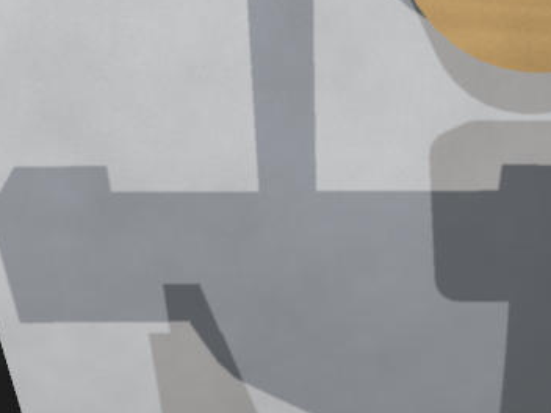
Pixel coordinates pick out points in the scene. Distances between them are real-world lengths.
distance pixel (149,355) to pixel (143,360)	0.3 cm
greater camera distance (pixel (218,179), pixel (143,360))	pixel (143,360)
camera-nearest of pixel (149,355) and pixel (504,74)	pixel (504,74)
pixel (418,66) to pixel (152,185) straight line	8.8 cm
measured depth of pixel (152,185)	22.4 cm
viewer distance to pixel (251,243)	23.1 cm
